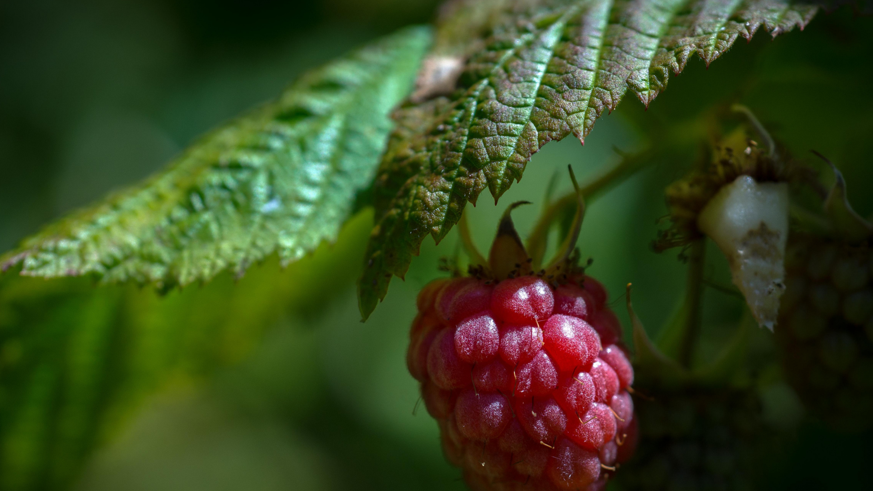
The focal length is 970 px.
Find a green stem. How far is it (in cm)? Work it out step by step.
Pixel: (692, 302)
Opposite edges: (687, 369), (699, 239)
Apparent size = sqrt((699 - 687)^2 + (369 - 239)^2) = 131 px
Real size: about 1.2 cm
Depth = focal length * real size / apparent size = 970 * 1.2 / 131 = 8.9 cm
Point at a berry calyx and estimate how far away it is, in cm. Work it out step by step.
Pixel: (739, 214)
Opposite edges: (735, 106), (760, 325)
Apparent size = sqrt((760 - 735)^2 + (325 - 106)^2) = 220 px
Real size: about 1.8 cm
Depth = focal length * real size / apparent size = 970 * 1.8 / 220 = 7.9 cm
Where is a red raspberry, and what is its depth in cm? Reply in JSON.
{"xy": [526, 386], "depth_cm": 7.4}
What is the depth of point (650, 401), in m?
0.09
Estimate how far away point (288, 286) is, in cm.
11.9
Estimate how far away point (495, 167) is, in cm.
7.5
